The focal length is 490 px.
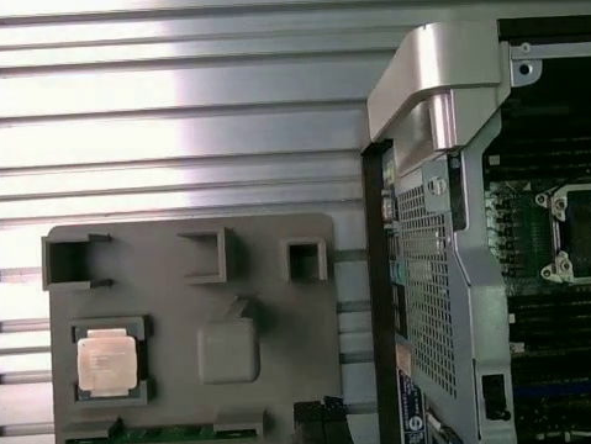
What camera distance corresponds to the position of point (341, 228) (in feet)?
1.26

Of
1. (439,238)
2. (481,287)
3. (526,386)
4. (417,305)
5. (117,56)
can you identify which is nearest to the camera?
(481,287)

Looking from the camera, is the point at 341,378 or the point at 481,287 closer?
the point at 481,287

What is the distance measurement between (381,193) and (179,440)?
23.1cm

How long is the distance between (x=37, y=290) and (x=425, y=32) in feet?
1.08

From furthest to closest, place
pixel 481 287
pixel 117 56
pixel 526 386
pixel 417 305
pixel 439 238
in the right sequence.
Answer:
pixel 117 56 > pixel 526 386 > pixel 417 305 > pixel 439 238 > pixel 481 287

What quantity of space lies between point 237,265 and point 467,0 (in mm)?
281

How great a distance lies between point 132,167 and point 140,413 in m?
0.19

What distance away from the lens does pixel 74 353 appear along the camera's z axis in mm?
365

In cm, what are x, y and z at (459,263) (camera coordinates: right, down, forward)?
(7.5, 1.9, 22.4)

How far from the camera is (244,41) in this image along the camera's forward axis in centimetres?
39.0

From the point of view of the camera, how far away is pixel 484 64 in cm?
21.8

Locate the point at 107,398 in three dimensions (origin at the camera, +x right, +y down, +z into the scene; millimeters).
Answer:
(-138, 130, 353)

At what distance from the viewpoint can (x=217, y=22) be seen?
39.0 centimetres

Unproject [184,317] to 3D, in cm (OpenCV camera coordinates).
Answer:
(-8.4, 7.3, 37.0)

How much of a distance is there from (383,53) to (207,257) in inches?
8.35

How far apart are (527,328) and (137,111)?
0.34 meters

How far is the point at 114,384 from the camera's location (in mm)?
351

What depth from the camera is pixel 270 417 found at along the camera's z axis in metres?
0.37

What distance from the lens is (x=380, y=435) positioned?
1.203 feet

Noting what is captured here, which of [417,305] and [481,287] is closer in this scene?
[481,287]

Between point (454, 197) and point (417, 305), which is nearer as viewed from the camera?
point (454, 197)

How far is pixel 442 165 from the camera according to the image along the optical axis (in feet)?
0.76
